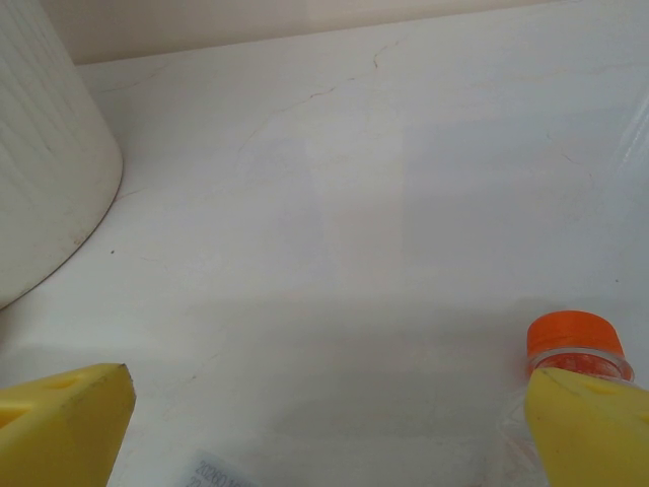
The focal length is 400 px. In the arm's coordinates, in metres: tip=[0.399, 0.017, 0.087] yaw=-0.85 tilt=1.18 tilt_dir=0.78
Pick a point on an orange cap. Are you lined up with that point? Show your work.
Orange cap: at (574, 340)
Where the gripper would land if lowered vertically: (353, 460)
Offset right in the image ≈ 0.082 m
Offset up in the image ≈ 0.030 m
Image right, in the arm's axes = (cos(yaw), sin(yaw)) = (cos(-0.85), sin(-0.85)) = (0.660, -0.751)
Image up, in the arm's axes = (-sin(yaw), cos(yaw)) = (0.751, 0.660)
Move = offset right × image right + offset up × image up = 0.082 × (0.660, -0.751) + 0.030 × (0.751, 0.660) = (0.077, -0.042) m
New position = tip + move = (0.399, 0.017) + (0.077, -0.042) = (0.476, -0.025) m
Length of the move = √(0.077² + (-0.042)²) = 0.088 m
Lined up (within 0.02 m)? 0.088 ≥ 0.02, so no
